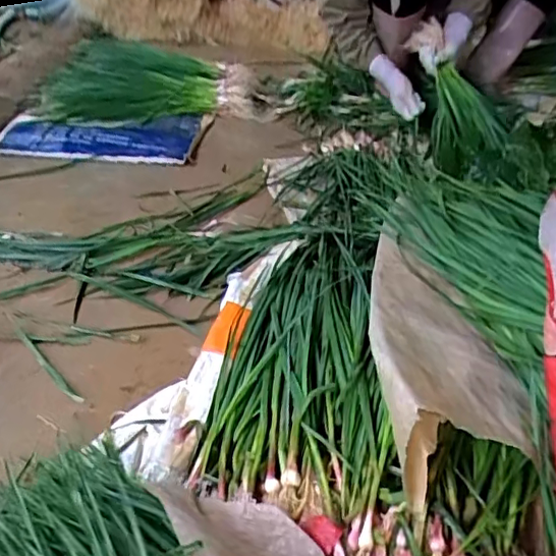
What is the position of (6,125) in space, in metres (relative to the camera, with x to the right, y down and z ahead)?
(-0.697, -0.391, 1.510)

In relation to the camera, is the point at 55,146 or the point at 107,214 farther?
the point at 55,146

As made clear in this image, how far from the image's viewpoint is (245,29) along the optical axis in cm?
208.8

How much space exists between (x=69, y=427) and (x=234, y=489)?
28.7 cm

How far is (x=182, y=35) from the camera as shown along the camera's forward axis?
214.3 centimetres

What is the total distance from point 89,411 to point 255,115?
106.2 centimetres

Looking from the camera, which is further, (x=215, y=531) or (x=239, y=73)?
(x=239, y=73)

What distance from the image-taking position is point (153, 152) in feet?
4.642

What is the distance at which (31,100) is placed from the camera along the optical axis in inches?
64.87

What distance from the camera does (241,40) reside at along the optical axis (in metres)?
2.087

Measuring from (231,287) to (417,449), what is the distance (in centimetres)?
44.3

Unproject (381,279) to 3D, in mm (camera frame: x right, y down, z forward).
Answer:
(136, 2, 775)

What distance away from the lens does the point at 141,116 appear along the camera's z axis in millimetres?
1613

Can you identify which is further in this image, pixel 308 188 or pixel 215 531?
pixel 308 188

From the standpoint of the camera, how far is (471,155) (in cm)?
98.6

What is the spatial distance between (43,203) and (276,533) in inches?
38.13

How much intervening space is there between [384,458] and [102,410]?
403 millimetres

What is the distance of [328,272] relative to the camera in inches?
32.54

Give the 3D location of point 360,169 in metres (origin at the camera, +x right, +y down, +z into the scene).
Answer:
(0.187, -0.245, 1.327)

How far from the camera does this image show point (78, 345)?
894 millimetres

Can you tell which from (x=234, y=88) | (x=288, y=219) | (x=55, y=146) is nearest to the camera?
(x=288, y=219)

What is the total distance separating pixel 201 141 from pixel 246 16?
87.8cm

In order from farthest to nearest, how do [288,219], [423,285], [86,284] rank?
[288,219] → [86,284] → [423,285]
